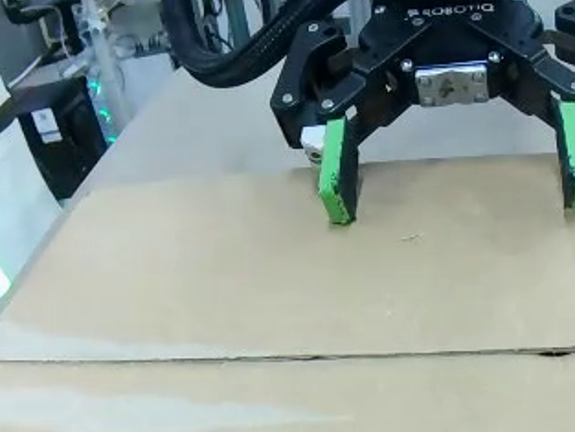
### Which of these two is further from the camera: the point at [408, 225], the point at [241, 122]?
the point at [241, 122]

### What's the range from the camera to the point at [313, 269]? Measure in centimeters.
approx. 24.0 centimetres

### Hey, which is nearer the camera, the box located at [434, 284] or the point at [125, 100]?
the box located at [434, 284]

### Work out how far the point at [518, 72] is from the camera's viewpoint. Measure in centimeters.
approx. 26.6 centimetres

### I'm wondering how far the box located at [434, 284] is from the point at [125, 100]. Measure in centimeters.
approx. 217.4 centimetres

### How far are the point at [518, 72] and the point at [241, 122] from each other? Measure in centimeters.
approx. 38.7 centimetres

### Please give distance of the point at [313, 269] from the point at [498, 225]. Measure in centimeters.
approx. 7.1 centimetres

